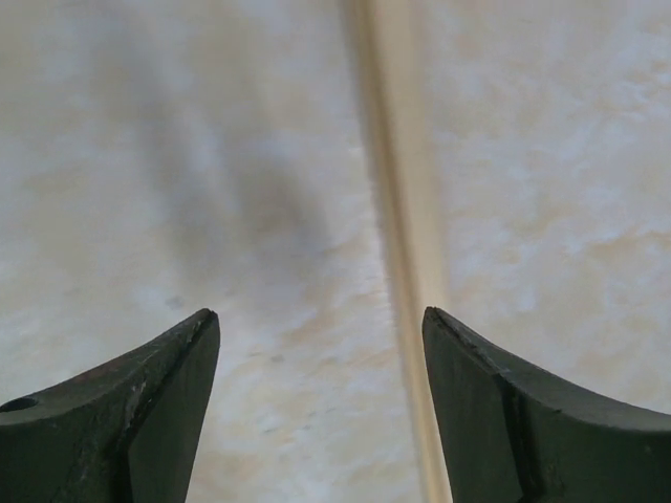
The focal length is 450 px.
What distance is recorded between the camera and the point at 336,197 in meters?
0.211

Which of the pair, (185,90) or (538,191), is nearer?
(185,90)

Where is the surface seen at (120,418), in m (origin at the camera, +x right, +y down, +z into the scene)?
(-0.038, 0.029, 0.079)

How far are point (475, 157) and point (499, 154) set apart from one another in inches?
0.49

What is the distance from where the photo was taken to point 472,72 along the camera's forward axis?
0.685 ft

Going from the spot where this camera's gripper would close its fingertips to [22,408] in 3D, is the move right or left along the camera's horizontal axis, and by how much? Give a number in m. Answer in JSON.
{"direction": "left", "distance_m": 0.045}

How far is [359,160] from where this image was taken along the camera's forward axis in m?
0.209

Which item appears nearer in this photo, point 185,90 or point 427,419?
point 185,90

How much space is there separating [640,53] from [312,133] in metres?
0.166

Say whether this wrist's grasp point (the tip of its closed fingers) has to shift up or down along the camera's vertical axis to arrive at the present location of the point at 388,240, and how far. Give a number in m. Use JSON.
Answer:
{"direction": "up", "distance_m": 0.027}

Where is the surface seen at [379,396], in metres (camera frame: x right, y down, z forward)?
(0.023, 0.077, 0.239)

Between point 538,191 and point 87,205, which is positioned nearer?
point 87,205

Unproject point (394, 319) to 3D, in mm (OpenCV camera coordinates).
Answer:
(30, 34, 230)

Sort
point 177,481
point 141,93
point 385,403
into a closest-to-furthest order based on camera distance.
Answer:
point 177,481, point 141,93, point 385,403

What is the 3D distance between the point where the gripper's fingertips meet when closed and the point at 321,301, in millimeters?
73

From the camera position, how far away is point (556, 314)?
0.246 metres

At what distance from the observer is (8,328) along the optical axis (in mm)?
199

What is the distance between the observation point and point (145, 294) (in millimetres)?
206

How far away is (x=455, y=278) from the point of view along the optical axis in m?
0.231

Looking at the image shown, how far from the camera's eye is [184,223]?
20.2 cm

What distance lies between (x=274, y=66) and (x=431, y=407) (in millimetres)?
189

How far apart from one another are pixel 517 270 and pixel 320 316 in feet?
0.346

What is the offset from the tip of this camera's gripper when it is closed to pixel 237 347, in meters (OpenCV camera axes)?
(-0.043, 0.025, 0.071)

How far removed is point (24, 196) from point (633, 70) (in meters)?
0.288

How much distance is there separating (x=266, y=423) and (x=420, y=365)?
0.086 m

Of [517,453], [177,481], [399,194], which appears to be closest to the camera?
[517,453]

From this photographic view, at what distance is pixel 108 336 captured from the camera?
0.207 meters
